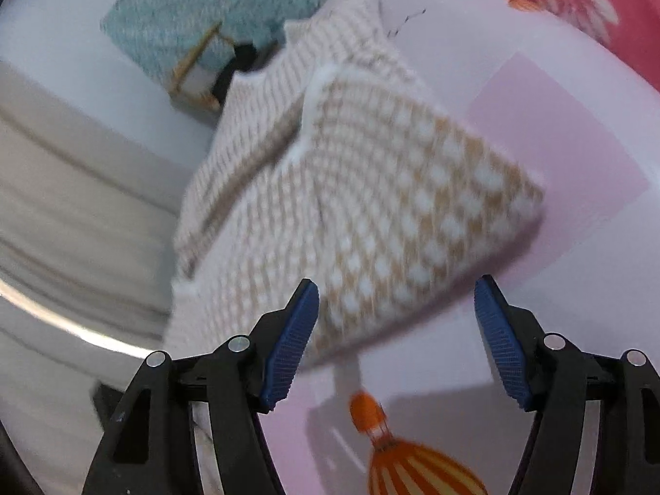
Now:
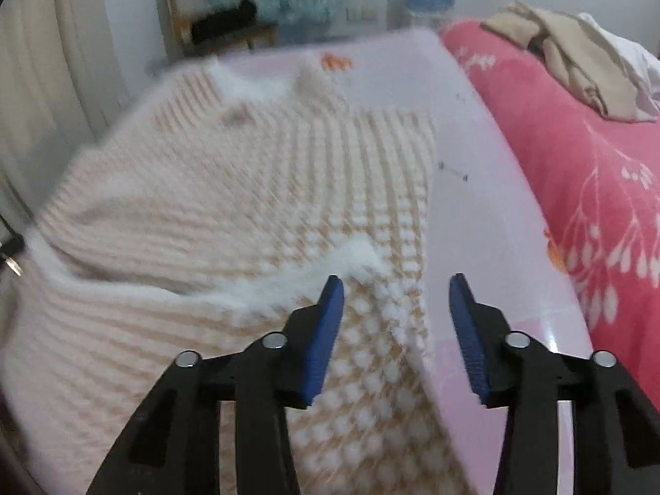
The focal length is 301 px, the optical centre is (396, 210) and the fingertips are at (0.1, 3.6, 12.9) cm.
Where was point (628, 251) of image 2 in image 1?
out of view
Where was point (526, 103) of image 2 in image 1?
out of view
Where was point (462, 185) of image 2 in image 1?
[422, 18]
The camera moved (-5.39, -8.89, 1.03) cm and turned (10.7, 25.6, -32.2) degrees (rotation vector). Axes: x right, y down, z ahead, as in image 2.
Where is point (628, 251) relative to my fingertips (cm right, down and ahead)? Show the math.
Same point in image 1: out of view, so can't triangulate
Depth by eye ≈ 16.8 cm
Right of the camera ≈ 16.8 cm
Down from the camera ≈ 2.9 cm
From the fingertips = (right, down, depth) - fingertips = (16.8, 2.9, 16.8) - (0.1, 3.6, 12.9) = (16.7, -0.7, 3.9) cm
Would the fingertips close on that exact spot? no
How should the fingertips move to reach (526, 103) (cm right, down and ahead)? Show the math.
Same point in image 1: out of view, so can't triangulate
Depth by eye ≈ 29.6 cm
Right of the camera ≈ 14.4 cm
Down from the camera ≈ -11.9 cm
From the fingertips = (right, down, depth) - fingertips = (14.4, -11.9, 29.6) - (0.1, 3.6, 12.9) = (14.3, -15.5, 16.7) cm
Would the fingertips close on that exact spot? no
